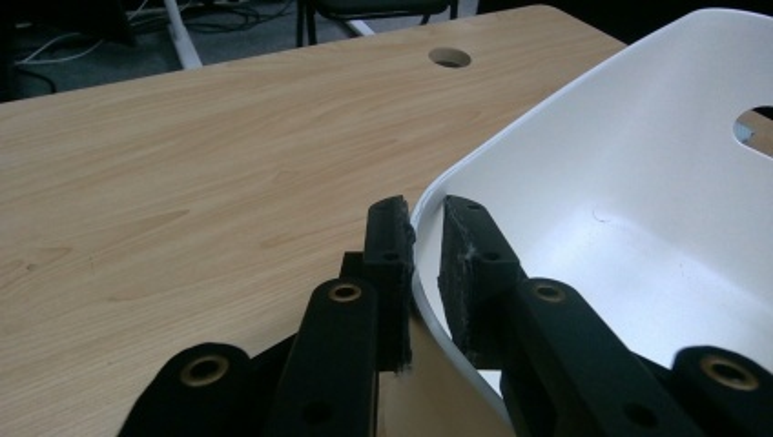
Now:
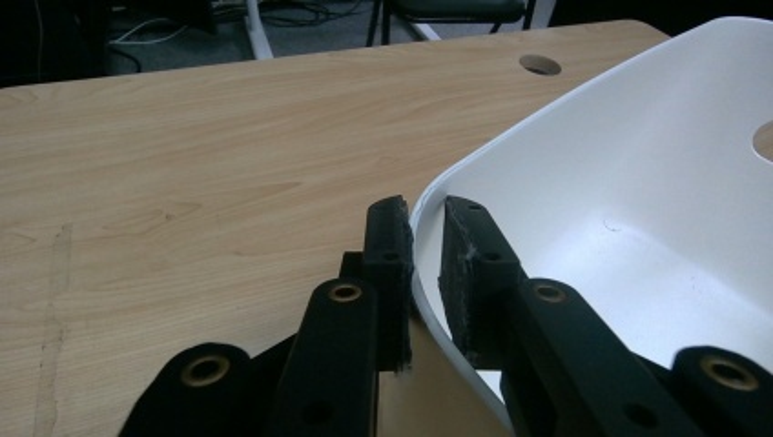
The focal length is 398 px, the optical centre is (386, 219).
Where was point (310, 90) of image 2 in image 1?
[205, 105]
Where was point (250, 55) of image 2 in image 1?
[178, 65]
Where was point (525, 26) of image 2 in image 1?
[452, 16]
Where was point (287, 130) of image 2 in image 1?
[176, 152]
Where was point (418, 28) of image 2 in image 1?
[352, 24]
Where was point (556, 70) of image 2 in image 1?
[467, 61]
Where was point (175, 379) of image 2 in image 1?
on the gripper
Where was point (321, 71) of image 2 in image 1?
[218, 84]
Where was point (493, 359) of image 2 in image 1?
on the gripper
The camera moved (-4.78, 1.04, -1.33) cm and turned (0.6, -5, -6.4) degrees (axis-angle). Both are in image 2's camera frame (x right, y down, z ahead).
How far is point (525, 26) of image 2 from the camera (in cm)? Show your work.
In image 1: (452, 16)
Lens distortion: small
Without the rotation = (452, 16) rotated by (-0.6, 5, 6.4) degrees = (510, 28)
Parallax in x = 510 - 525 = -15 px
Pixels from centre = 510 - 386 = 124 px
Depth = (focal length * move right - pixels from centre * move ahead) / parallax = (398 * (-4.78) - 124 * (-1.33)) / (-15) = (-1902.44 - (-164.92)) / (-15) = -1737.52 / (-15) = 115.8 cm
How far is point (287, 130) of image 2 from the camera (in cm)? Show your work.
In image 1: (176, 152)
Lens distortion: small
Without the rotation = (176, 152) rotated by (-0.6, 5, 6.4) degrees = (227, 139)
Parallax in x = 227 - 287 = -60 px
Pixels from centre = 227 - 386 = -159 px
Depth = (focal length * move right - pixels from centre * move ahead) / parallax = (398 * (-4.78) - (-159) * (-1.33)) / (-60) = (-1902.44 - 211.47) / (-60) = -2113.91 / (-60) = 35.2 cm
